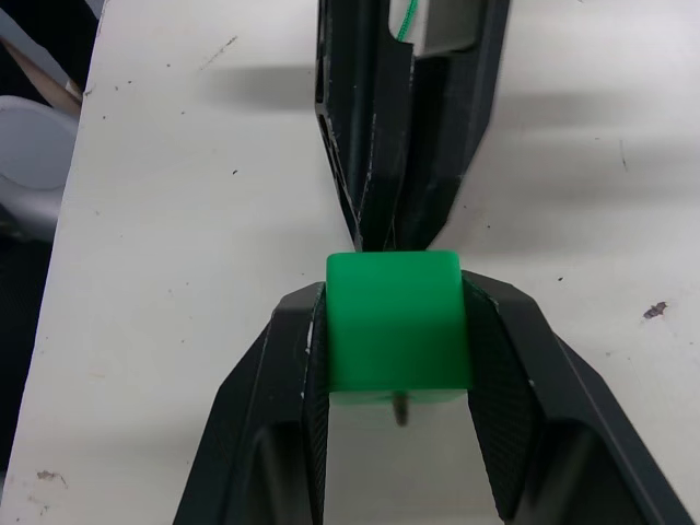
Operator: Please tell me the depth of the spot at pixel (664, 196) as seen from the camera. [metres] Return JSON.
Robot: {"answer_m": 0.123}
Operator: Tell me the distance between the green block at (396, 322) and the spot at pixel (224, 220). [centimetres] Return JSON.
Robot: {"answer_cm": 6.4}
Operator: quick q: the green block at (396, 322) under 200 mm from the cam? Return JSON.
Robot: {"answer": true}
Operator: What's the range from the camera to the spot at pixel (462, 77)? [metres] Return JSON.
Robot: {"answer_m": 0.081}
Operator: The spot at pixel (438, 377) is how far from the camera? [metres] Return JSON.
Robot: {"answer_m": 0.078}
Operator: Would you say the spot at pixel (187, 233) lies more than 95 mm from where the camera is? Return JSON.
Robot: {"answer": true}
